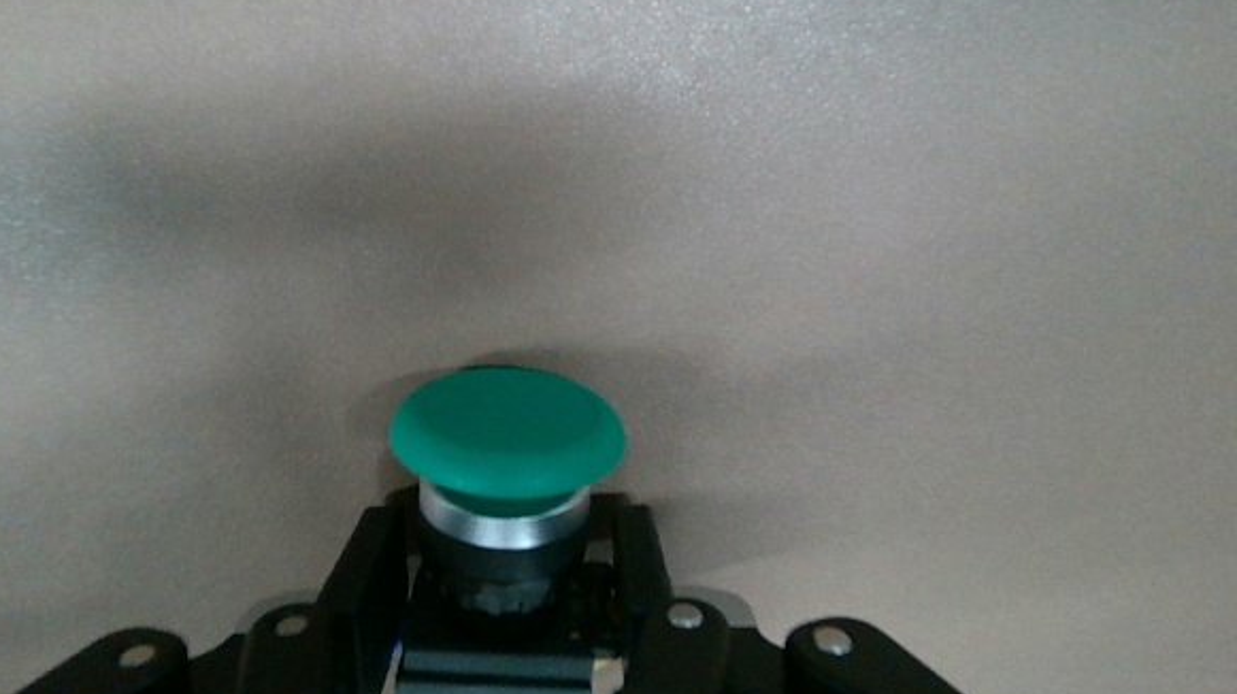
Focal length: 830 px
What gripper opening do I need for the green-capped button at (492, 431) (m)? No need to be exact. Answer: Approximately 0.04 meters
